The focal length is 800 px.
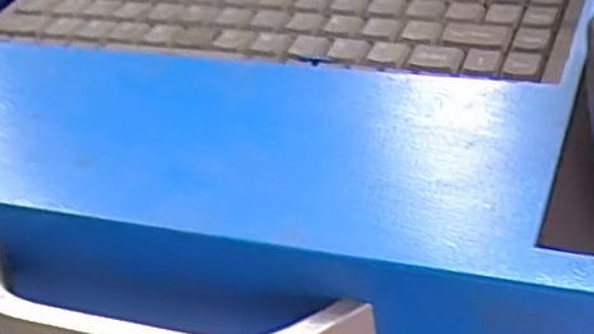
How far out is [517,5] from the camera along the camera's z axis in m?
0.360

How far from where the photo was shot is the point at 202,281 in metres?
0.302

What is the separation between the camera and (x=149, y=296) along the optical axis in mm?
294

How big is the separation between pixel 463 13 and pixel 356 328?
0.188 metres

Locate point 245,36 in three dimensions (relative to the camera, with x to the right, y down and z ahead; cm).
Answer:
(-2.3, -5.9, 37.9)

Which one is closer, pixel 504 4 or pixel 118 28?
pixel 504 4

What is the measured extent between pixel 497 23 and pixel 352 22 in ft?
0.218

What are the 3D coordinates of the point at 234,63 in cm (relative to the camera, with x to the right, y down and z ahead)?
(-2.6, -4.4, 35.7)

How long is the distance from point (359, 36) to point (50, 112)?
0.439ft

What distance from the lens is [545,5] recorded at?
1.165ft

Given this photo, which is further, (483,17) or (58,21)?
(58,21)

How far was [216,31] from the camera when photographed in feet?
1.265

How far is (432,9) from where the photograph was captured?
37.1 cm

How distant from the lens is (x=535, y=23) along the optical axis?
0.346m

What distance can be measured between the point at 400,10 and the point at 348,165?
10.0 cm

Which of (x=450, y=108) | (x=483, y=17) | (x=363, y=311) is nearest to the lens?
(x=363, y=311)

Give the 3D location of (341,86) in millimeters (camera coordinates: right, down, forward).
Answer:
(19, -33, 333)

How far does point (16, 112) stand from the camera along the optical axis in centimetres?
31.7

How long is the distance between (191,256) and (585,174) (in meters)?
0.146

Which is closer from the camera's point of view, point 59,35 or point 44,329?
point 44,329

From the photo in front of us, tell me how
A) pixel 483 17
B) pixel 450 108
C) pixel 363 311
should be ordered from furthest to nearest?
1. pixel 483 17
2. pixel 450 108
3. pixel 363 311

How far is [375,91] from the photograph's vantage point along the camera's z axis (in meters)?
0.327

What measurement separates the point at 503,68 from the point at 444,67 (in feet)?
0.081
